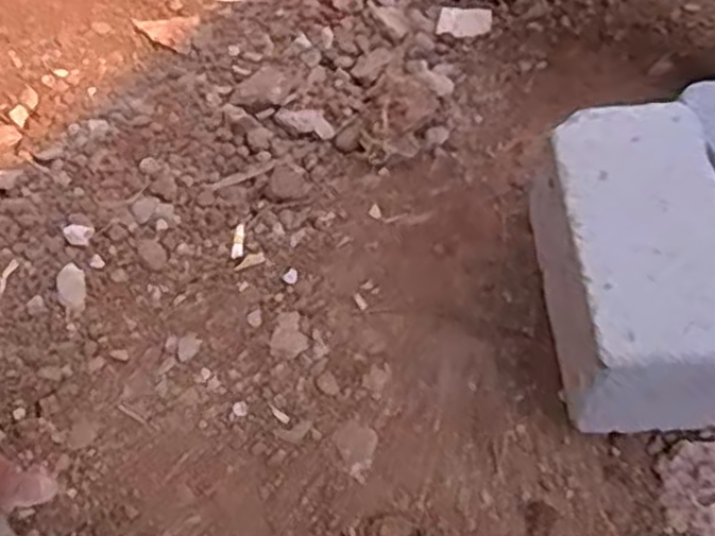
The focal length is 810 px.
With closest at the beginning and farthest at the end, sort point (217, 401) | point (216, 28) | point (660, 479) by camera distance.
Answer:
point (660, 479) < point (217, 401) < point (216, 28)

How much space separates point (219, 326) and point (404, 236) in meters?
0.192

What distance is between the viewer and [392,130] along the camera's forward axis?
0.814m

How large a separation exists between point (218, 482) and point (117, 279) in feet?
0.766

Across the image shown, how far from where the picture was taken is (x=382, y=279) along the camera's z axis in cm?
74.7

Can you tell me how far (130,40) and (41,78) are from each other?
0.366 feet

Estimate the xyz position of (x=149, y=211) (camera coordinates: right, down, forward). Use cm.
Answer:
(-21.4, -5.8, 80.5)

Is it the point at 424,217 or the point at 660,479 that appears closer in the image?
the point at 660,479

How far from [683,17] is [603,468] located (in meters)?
0.494

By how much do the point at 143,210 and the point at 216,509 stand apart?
31.2cm

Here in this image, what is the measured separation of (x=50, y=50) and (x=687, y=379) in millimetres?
703

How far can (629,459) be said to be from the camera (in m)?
0.638

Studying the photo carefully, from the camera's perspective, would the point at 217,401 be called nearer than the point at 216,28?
Yes

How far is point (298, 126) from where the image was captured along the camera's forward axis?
2.745 ft

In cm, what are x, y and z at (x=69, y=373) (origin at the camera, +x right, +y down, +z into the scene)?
(-26.9, 9.8, 73.2)

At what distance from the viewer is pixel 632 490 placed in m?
0.628

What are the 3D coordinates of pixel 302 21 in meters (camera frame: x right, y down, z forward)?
(-0.066, -0.286, 0.928)

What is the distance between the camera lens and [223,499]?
2.161 feet

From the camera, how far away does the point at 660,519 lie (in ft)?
2.012

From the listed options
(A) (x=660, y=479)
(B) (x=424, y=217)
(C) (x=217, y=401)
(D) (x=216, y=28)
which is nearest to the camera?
(A) (x=660, y=479)

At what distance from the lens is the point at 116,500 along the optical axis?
2.169 feet

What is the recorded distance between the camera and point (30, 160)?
82.0 centimetres

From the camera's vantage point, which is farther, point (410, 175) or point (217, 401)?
point (410, 175)
